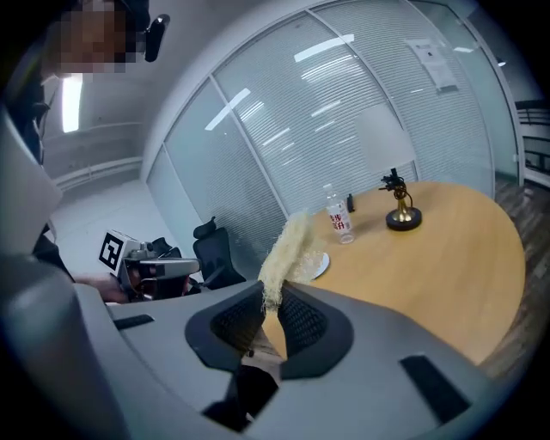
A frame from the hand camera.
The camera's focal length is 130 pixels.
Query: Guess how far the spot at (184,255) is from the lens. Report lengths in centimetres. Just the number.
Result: 213.1
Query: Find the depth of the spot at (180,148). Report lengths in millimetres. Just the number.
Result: 1285
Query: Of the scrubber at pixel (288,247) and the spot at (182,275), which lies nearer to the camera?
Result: scrubber at pixel (288,247)
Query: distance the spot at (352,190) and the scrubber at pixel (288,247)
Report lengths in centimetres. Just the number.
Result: 96.0
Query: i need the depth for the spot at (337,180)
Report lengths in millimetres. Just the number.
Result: 878
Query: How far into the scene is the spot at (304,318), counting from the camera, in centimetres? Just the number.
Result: 6.8
